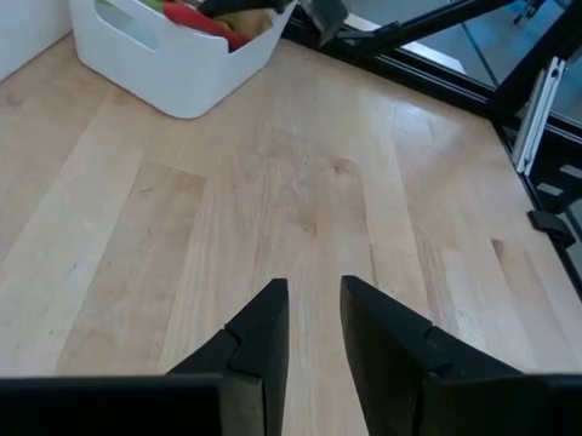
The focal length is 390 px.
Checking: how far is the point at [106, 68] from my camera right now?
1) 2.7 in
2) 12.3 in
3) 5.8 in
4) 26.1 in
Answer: 2
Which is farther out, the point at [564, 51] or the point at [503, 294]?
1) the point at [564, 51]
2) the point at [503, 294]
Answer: 1
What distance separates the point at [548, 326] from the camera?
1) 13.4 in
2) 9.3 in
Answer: 1
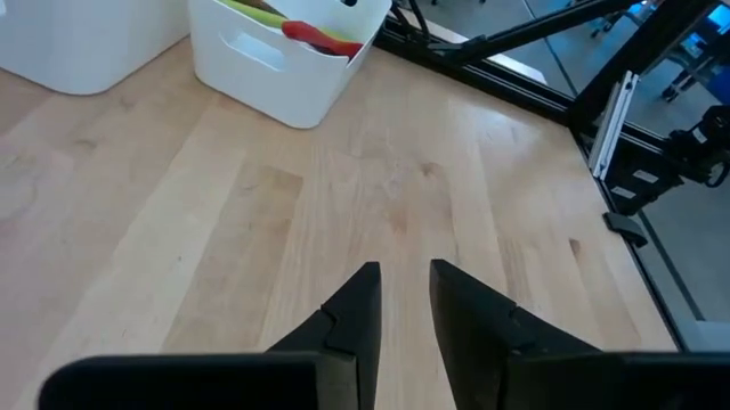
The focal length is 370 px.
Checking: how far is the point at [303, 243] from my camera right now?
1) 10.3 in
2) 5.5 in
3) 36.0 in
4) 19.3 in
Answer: 1
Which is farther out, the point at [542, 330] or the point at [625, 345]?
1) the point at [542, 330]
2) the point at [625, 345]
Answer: 2
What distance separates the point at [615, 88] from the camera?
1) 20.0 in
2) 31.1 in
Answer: 1
